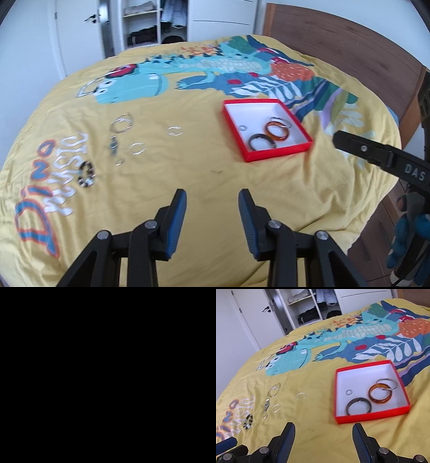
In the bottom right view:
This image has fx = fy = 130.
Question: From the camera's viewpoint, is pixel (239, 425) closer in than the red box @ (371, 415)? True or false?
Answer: False

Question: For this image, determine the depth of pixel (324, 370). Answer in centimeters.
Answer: Estimated at 55.0 cm.

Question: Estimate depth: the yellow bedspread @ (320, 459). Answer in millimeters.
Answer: Maybe 263 mm.

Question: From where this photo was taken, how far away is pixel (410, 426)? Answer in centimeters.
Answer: It's 24.2 cm away.

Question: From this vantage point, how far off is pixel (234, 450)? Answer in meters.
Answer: Depth: 0.127 m.

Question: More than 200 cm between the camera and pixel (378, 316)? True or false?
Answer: False

